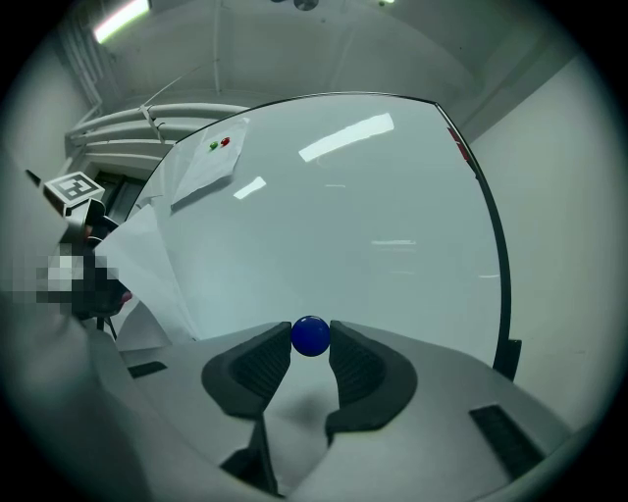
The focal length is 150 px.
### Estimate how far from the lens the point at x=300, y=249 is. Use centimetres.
17 cm

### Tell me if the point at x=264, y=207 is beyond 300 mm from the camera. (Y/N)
N

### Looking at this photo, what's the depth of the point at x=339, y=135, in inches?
9 in

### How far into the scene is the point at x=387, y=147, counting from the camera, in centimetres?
21 cm

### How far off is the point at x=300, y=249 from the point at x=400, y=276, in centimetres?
11 cm

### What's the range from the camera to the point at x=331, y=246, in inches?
7 in

